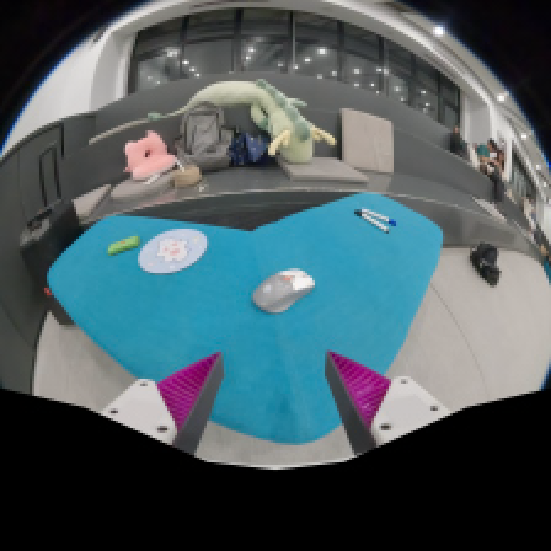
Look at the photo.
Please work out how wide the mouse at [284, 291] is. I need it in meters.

0.059 m

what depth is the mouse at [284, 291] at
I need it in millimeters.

386 mm

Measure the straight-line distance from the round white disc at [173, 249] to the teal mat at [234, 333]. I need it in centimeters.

31.1 cm

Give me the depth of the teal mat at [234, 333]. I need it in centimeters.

35.4 cm

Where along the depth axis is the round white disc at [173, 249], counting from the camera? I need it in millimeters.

523 mm

